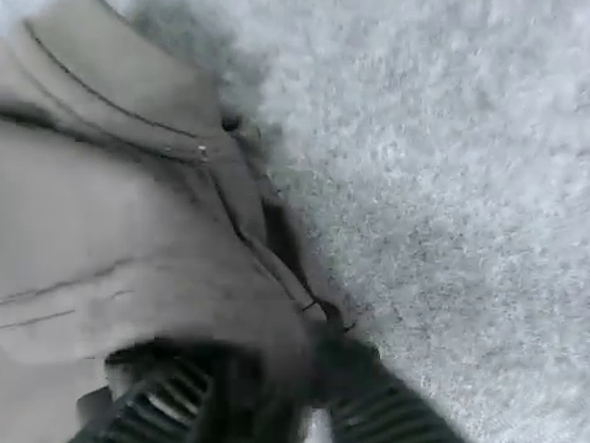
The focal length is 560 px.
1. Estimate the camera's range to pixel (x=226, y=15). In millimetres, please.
165 millimetres
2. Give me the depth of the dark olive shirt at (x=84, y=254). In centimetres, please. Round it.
14 centimetres
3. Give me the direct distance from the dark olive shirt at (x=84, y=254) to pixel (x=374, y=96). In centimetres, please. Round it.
9 centimetres
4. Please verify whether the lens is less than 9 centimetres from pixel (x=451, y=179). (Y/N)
N
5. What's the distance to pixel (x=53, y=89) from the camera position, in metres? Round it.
0.15 metres
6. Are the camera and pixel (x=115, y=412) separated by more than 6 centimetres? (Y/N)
Y
